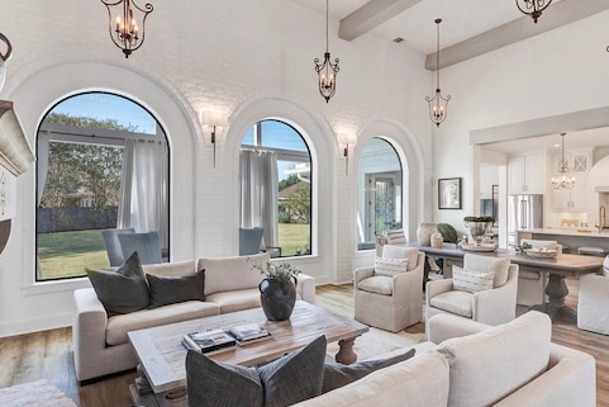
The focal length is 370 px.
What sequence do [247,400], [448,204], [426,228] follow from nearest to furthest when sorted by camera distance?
[247,400] → [426,228] → [448,204]

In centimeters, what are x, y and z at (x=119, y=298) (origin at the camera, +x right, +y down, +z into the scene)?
(-153, 79, 325)

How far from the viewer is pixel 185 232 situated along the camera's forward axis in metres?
4.99

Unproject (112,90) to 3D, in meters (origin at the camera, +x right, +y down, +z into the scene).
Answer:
(-2.23, -1.32, 4.54)

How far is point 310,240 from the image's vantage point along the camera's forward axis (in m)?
6.28

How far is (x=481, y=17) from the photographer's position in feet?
19.4

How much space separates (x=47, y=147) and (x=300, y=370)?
4.49m

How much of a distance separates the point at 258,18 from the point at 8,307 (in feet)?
15.3

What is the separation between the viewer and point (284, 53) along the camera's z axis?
570 cm

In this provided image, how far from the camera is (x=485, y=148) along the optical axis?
8.46 meters

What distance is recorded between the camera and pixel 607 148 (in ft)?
27.7

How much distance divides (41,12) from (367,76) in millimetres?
4623

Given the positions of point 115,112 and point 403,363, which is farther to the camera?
point 115,112

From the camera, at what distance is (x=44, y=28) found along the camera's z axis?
4135mm

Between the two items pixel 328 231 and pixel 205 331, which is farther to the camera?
pixel 328 231

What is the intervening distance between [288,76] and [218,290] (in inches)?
135

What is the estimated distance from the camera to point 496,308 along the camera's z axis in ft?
11.0

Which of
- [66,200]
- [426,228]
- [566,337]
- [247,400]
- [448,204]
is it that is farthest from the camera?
[448,204]

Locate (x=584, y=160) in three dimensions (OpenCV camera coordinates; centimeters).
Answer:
(695, -107, 867)

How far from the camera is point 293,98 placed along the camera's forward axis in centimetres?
574

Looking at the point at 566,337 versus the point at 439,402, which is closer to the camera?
the point at 439,402

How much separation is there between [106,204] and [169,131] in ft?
3.90

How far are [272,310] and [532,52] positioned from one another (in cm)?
606
